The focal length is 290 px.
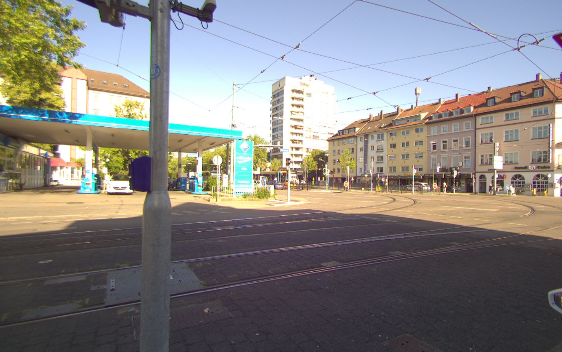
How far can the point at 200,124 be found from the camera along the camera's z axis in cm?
2253

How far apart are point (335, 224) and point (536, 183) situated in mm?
55024

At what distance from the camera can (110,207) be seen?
13.4 m

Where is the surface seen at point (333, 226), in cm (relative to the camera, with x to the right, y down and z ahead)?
(146, 133, 833)

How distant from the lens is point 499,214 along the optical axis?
11929 mm

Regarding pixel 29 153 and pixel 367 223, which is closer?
pixel 367 223

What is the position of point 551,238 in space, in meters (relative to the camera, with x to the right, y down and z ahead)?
(6.58, 1.42, 7.08)

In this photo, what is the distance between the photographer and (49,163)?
37.5 m

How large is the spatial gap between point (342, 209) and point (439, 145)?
5694 cm

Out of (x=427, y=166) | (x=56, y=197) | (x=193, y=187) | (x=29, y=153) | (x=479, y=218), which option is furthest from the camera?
(x=427, y=166)

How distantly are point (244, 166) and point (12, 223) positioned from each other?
12604 mm

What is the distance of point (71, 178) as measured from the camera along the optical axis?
135 feet

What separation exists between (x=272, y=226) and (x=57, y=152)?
193 ft

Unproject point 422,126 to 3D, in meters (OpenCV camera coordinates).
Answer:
(30.96, -11.01, 64.06)

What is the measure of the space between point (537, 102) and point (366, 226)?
2203 inches

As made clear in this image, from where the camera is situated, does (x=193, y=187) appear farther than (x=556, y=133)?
No

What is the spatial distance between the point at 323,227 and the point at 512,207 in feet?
42.5

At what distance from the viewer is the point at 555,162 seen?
44.7 meters

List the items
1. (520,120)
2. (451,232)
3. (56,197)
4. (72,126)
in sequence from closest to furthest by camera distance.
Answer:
(451,232) → (56,197) → (72,126) → (520,120)

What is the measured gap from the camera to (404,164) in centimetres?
6814

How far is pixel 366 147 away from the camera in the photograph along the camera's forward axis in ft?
256

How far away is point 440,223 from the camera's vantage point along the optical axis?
9.19 metres
